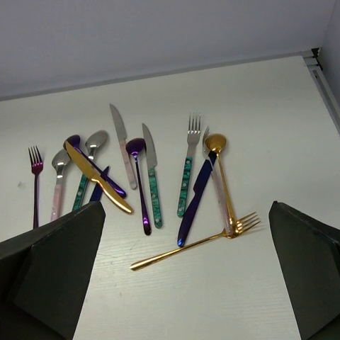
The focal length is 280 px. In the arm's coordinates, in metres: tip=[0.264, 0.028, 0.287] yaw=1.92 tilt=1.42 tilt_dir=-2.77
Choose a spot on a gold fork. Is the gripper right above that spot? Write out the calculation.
Gold fork: at (193, 243)
Where the gripper would land: (212, 291)
Gap right in the image ~ -0.026 m
Gap up in the image ~ 0.070 m
Image right, in the arm's axes = (cos(yaw), sin(yaw)) = (cos(1.92), sin(1.92)) = (-0.342, 0.940)
Image up, in the arm's axes = (-sin(yaw), cos(yaw)) = (-0.940, -0.342)
Move = gap right * image right + gap up * image up = -0.026 * (-0.342, 0.940) + 0.070 * (-0.940, -0.342) = (-0.057, -0.048) m
Goal = tip + move = (0.264, 0.028) + (-0.057, -0.048) = (0.207, -0.020) m
Distance to move = sqrt((-0.057)**2 + (-0.048)**2) = 0.075 m
Lined up (within 0.02 m)? 0.075 >= 0.02, so no
